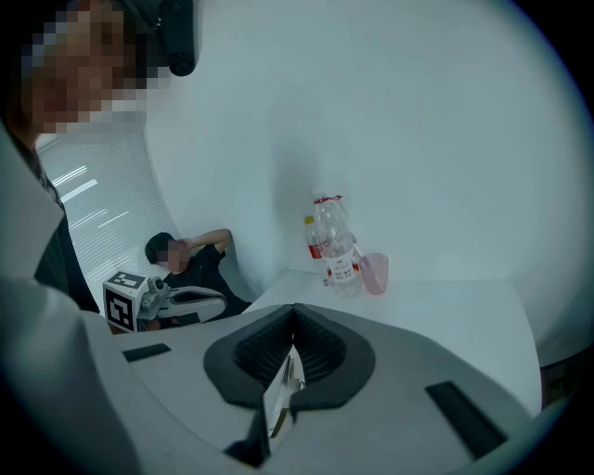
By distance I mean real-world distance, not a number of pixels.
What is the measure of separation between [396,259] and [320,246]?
21.4cm

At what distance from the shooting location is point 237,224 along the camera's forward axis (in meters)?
0.719

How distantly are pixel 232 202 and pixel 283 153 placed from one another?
0.401 metres

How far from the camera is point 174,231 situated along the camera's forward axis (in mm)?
966

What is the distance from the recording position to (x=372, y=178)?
28.0cm

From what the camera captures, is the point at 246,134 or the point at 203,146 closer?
the point at 246,134

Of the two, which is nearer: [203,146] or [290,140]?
[290,140]

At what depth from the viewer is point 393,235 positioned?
304mm

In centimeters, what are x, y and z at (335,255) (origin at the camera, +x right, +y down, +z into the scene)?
(10.3, 5.0, 33.9)

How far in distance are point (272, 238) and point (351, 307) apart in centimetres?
40.2

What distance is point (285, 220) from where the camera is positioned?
1.672 feet

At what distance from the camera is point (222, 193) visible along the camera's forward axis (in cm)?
69.1

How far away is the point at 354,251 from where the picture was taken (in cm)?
34.6

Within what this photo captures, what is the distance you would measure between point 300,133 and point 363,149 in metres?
0.175

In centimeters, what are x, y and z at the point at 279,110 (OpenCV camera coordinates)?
(-4.1, -36.2, 32.6)

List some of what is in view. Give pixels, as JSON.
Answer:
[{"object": "clip", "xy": [290, 376]}]

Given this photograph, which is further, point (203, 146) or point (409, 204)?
point (203, 146)

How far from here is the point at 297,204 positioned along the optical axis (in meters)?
0.445
